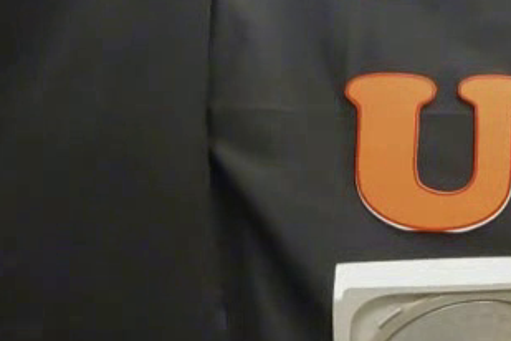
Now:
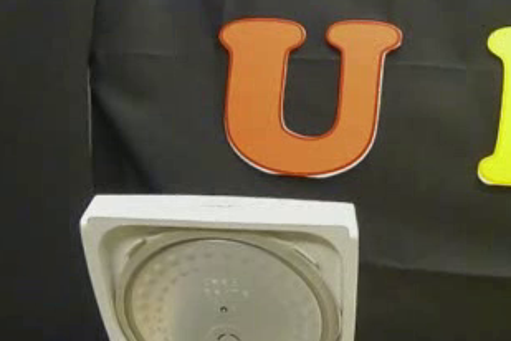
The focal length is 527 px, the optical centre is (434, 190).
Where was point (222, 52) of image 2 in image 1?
[349, 107]
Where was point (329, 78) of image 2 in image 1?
[464, 133]
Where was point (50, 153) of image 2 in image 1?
[173, 213]
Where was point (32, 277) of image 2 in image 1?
[155, 340]
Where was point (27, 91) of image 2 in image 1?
[143, 146]
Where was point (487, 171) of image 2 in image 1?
out of view
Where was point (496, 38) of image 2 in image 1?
out of view
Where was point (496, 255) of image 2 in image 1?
out of view
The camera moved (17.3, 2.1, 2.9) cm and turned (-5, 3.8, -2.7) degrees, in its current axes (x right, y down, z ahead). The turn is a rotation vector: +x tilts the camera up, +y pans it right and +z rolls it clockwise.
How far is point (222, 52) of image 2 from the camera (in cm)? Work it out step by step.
Match in image 1: (349, 107)
Lens distortion: too large to triangulate
Estimated depth ≈ 83.9 cm
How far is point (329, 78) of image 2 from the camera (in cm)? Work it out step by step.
Match in image 1: (464, 133)
Lens distortion: too large to triangulate
Estimated depth ≈ 84.5 cm
